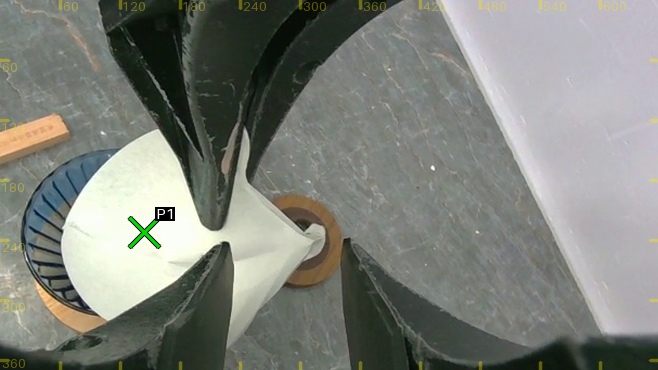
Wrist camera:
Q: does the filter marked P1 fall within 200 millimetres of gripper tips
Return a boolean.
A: True
